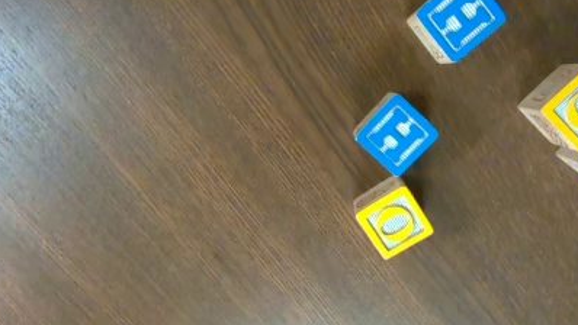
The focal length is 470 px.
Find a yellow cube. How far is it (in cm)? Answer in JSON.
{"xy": [389, 215], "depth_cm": 24.5}
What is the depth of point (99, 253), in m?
0.299
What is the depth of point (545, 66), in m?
0.248
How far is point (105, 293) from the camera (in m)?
0.306
